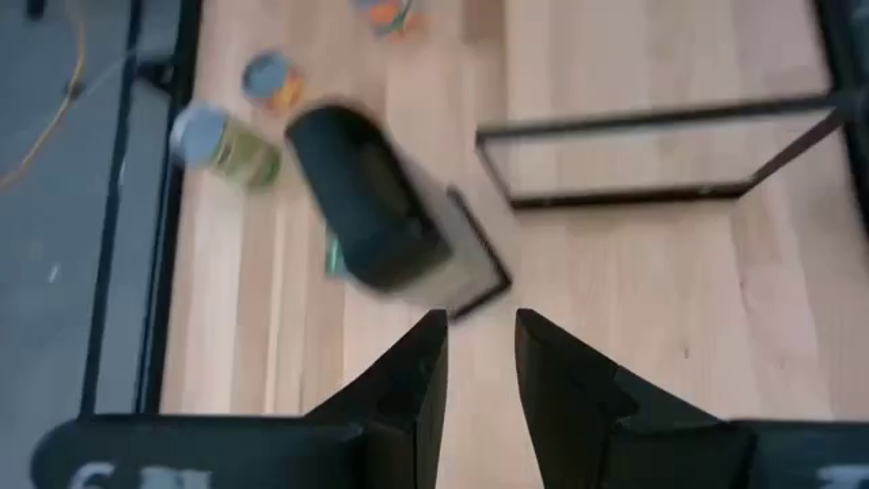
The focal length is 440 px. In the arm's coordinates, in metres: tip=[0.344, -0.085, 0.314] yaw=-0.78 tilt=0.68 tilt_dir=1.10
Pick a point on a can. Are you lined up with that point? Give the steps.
Can: at (215, 143)
Spot straight below the gripper: (536, 365)
Error right in the image ≈ -0.298 m
Error up in the image ≈ 0.219 m
Image right, in the arm's axes = (cos(yaw), sin(yaw)) = (cos(-0.78), sin(-0.78)) = (0.711, -0.703)
Image up, in the arm's axes = (-sin(yaw), cos(yaw)) = (0.703, 0.711)
Move = error right × image right + error up × image up = -0.298 × (0.711, -0.703) + 0.219 × (0.703, 0.711) = (-0.058, 0.365) m
New position = tip + move = (0.344, -0.085) + (-0.058, 0.365) = (0.286, 0.280) m
Distance to move = √((-0.058)² + 0.365²) = 0.370 m
Lined up (within 0.02 m)? 0.370 ≥ 0.02, so no
